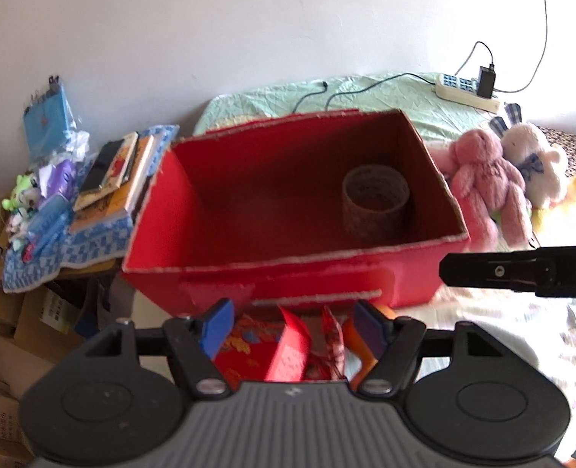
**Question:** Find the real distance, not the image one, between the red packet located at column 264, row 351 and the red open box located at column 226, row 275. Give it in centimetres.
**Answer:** 7.1 cm or so.

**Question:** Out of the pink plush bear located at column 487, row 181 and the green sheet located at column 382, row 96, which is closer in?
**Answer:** Looks like the pink plush bear.

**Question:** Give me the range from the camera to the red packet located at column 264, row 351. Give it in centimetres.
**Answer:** Approximately 21.7 cm.

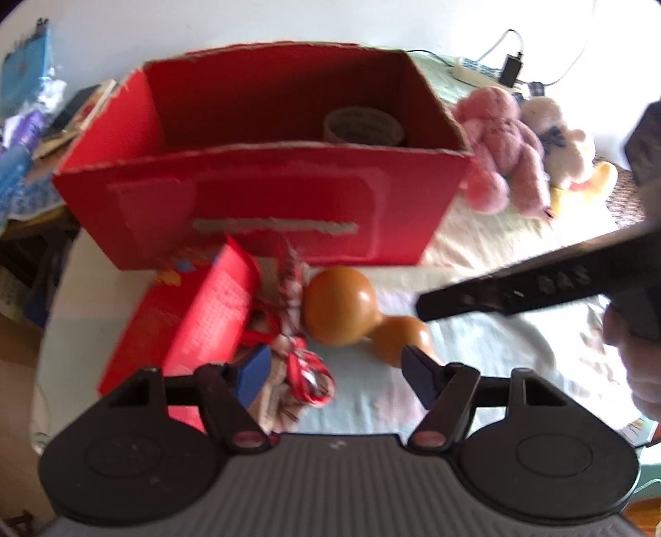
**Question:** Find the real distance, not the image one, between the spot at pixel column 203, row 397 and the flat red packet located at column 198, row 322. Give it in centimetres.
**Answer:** 9.8 cm or so.

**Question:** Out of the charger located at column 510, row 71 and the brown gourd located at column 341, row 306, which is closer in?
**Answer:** Looks like the brown gourd.

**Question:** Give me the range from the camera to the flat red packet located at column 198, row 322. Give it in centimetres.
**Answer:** Approximately 16.3 cm.

